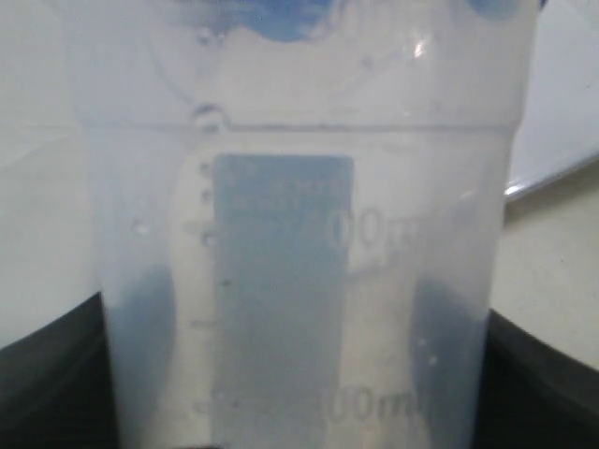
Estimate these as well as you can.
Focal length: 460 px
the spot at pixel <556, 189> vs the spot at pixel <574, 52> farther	The spot at pixel <574, 52>
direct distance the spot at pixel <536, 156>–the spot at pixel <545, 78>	2.1in
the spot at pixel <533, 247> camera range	7.3in
